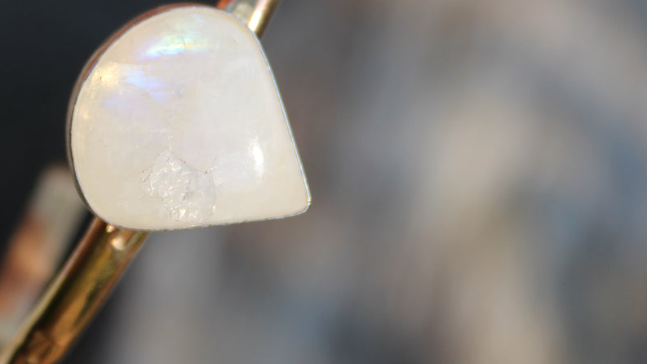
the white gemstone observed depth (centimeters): 9.9
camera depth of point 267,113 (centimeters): 10.0
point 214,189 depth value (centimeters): 9.8
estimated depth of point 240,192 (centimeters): 9.9
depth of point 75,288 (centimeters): 10.4
